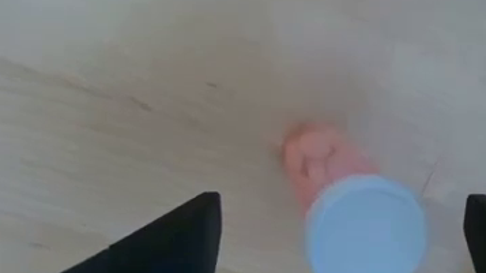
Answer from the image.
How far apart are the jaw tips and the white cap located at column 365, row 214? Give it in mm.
18mm
